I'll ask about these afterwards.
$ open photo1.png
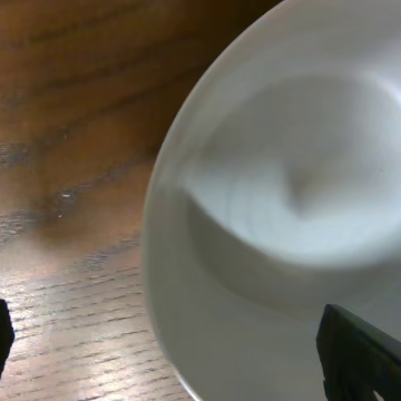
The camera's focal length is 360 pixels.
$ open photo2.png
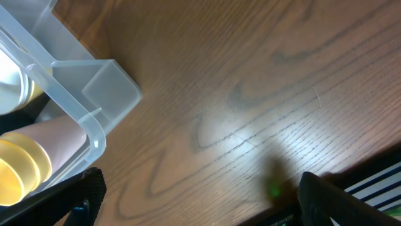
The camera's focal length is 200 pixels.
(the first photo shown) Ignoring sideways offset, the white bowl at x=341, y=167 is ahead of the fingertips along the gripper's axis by 49 millimeters.
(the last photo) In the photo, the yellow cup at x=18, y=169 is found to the left of the gripper.
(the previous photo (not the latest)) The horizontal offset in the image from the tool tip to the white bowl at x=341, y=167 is 64 millimeters to the right.
